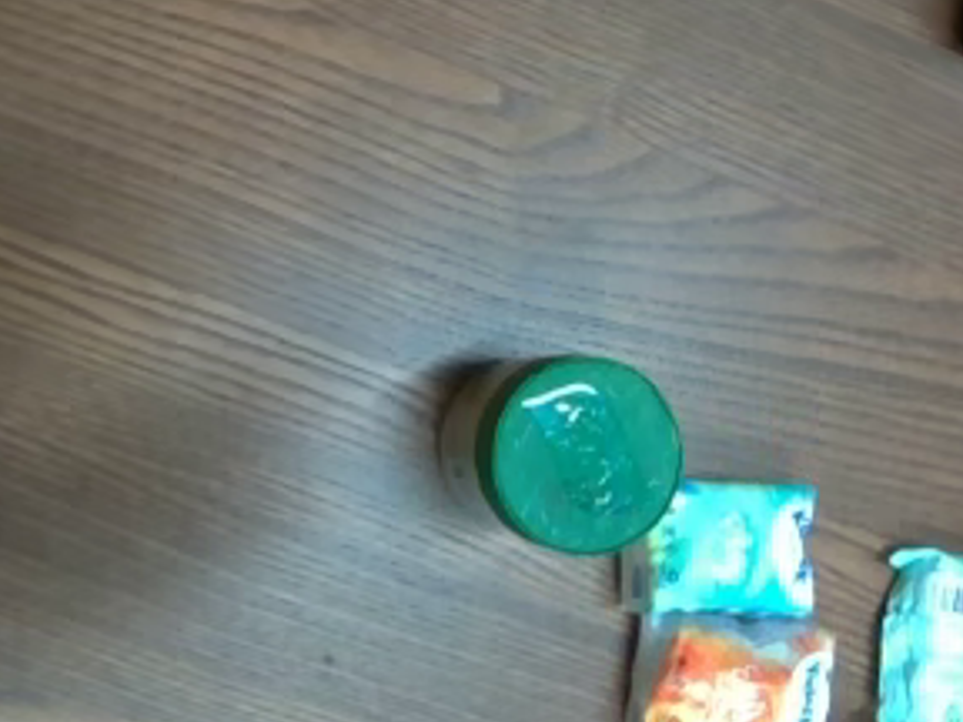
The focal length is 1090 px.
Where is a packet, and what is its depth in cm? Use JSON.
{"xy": [730, 703], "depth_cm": 40.9}
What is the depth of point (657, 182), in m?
0.45
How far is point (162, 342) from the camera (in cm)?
41.6
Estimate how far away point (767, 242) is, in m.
0.46
